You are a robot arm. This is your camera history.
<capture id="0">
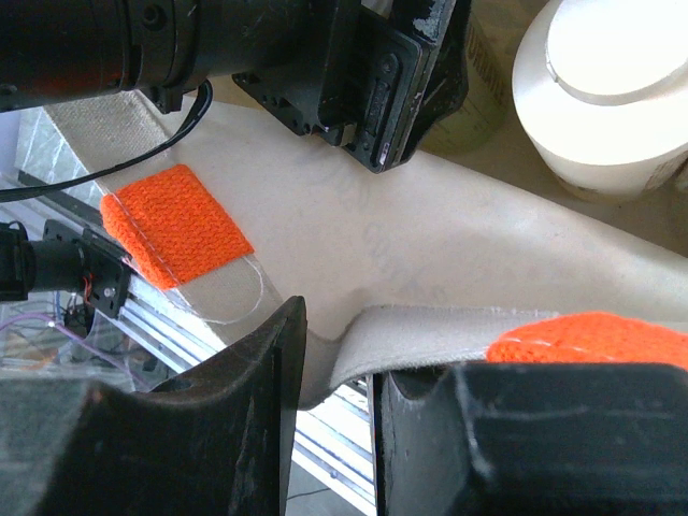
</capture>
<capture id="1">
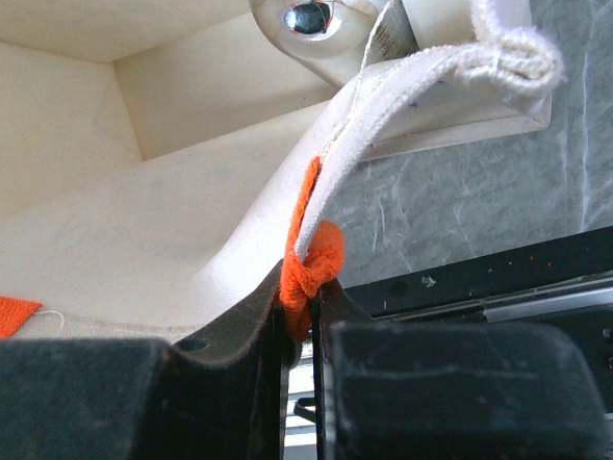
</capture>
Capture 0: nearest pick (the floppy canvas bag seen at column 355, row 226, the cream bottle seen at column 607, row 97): the cream bottle
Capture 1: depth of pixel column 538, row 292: 281 mm
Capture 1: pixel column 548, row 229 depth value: 269 mm
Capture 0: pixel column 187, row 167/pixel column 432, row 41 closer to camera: pixel column 432, row 41
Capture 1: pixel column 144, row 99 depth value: 351 mm
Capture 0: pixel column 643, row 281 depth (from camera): 187 mm
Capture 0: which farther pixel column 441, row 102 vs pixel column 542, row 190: pixel column 542, row 190
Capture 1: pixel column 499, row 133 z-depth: 269 mm
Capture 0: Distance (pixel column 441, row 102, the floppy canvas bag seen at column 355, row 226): 62 mm
